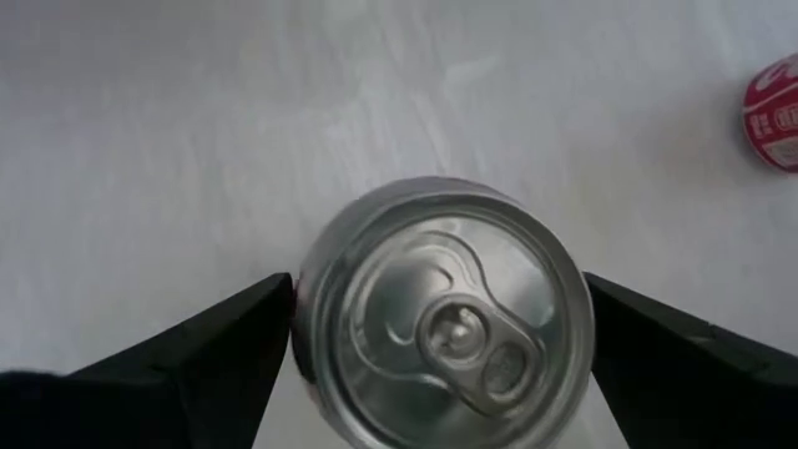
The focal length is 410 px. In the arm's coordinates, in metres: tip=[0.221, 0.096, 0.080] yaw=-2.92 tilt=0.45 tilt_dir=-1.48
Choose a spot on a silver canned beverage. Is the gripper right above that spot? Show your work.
Silver canned beverage: pixel (444, 311)
Going straight down, the gripper lands at: (437, 292)
Error right in the picture ~ -0.003 m
Error up in the picture ~ -0.001 m
Picture right, in the arm's axes = (cos(yaw), sin(yaw)) = (cos(-2.92), sin(-2.92)) = (-0.976, -0.220)
Picture up, in the arm's axes = (-sin(yaw), cos(yaw)) = (0.220, -0.976)
Move = error right * picture right + error up * picture up = -0.003 * (-0.976, -0.220) + (-0.001) * (0.220, -0.976) = (0.003, 0.002) m
Goal = tip + move = (0.221, 0.096) + (0.003, 0.002) = (0.224, 0.098) m
Length of the move = sqrt(0.003**2 + 0.002**2) = 0.004 m
Lined up (within 0.02 m)? 0.004 < 0.02, so yes
